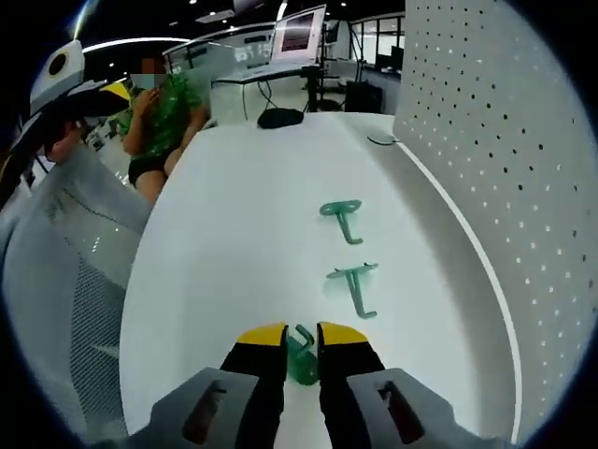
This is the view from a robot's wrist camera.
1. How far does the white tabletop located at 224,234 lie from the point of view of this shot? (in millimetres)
That's 202 millimetres.
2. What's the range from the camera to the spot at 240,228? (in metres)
It's about 0.206 metres away.
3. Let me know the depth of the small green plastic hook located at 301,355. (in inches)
About 4.7 inches from the camera.
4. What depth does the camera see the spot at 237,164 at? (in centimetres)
Close to 28.8 centimetres.
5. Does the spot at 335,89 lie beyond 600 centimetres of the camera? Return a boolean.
False
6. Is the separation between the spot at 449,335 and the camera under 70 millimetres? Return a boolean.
False
